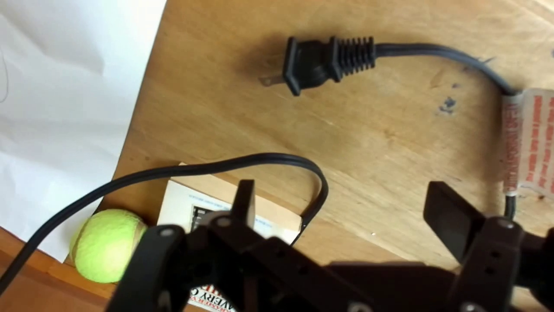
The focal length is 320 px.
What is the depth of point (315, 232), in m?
0.262
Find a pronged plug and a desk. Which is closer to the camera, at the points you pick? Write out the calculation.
Pronged plug: pixel (314, 65), depth: about 15.2 cm
Desk: pixel (367, 139), depth: about 19.6 cm
Depths: 15.2 < 19.6
Answer: pronged plug
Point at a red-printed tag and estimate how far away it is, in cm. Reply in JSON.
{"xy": [513, 142], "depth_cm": 17.1}
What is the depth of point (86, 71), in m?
0.206
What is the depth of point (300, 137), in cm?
20.6
